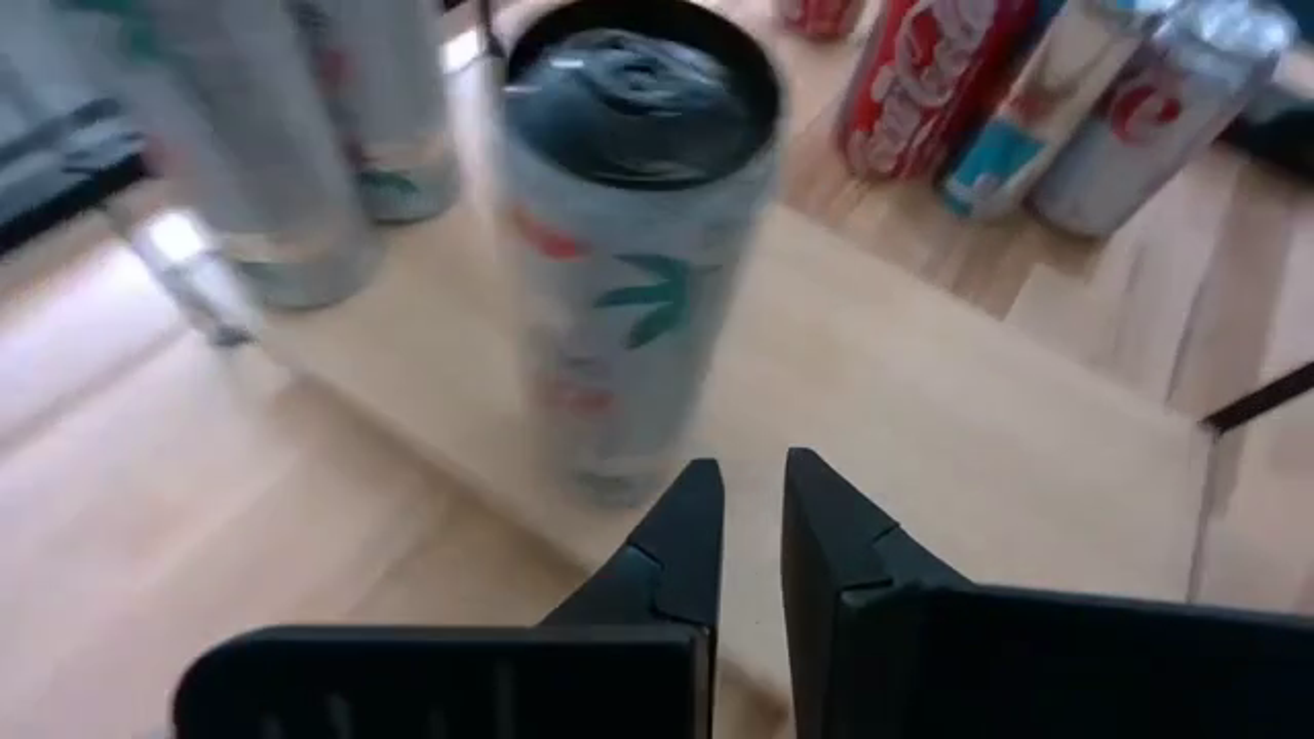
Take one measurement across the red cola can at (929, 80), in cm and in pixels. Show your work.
True size: about 7.6 cm
Edge pixels: (864, 47), (985, 108)
Apparent size = sqrt((985 - 864)^2 + (108 - 47)^2) = 136 px
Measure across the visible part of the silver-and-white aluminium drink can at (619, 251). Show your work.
True size: about 4.9 cm
Edge pixels: (516, 251), (746, 251)
Apparent size = 746 - 516 = 230 px
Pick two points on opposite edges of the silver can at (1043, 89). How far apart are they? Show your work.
True size: about 4.2 cm
Edge pixels: (1020, 71), (1082, 119)
Apparent size = sqrt((1082 - 1020)^2 + (119 - 71)^2) = 78 px
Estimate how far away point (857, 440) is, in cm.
27.1
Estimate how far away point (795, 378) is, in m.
0.28
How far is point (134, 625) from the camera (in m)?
0.25
